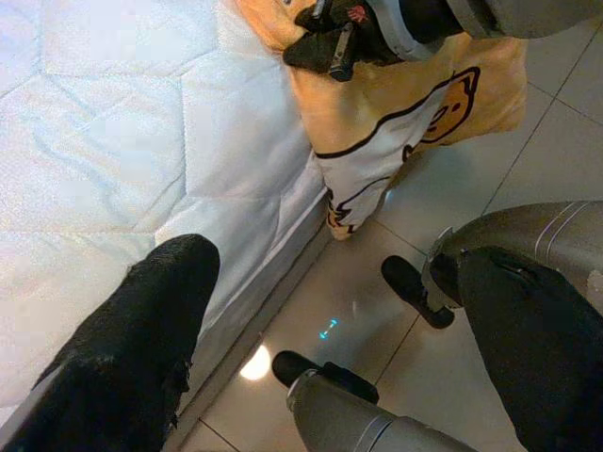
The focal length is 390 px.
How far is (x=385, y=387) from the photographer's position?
73.6cm

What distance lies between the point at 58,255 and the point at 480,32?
269mm

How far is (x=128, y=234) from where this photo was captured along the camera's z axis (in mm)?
244

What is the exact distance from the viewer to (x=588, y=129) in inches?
36.84

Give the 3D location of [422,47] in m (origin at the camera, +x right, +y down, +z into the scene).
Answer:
(0.068, -0.108, 0.224)

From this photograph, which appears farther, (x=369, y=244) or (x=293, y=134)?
(x=369, y=244)

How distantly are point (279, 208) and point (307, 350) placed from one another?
19.53 inches

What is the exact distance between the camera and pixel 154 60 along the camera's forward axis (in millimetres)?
257

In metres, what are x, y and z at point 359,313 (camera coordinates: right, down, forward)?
(0.106, 0.167, 0.770)

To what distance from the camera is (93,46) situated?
255 mm

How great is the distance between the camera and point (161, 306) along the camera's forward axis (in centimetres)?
7.1

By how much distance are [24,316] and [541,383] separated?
25.9 centimetres

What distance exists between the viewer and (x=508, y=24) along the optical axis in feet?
0.58

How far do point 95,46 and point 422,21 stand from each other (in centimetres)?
21.2

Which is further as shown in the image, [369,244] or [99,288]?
[369,244]

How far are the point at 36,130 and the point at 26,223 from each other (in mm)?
61

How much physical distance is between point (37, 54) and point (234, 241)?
0.596ft

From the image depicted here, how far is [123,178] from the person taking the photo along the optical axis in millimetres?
245

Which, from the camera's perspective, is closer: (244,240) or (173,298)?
(173,298)

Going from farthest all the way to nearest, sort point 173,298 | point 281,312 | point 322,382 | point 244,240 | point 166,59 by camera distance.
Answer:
point 281,312, point 322,382, point 244,240, point 166,59, point 173,298

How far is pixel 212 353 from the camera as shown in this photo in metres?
0.38

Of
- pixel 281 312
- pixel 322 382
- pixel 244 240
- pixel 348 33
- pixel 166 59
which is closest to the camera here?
pixel 348 33

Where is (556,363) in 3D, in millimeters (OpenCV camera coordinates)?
(42, 23, 65)
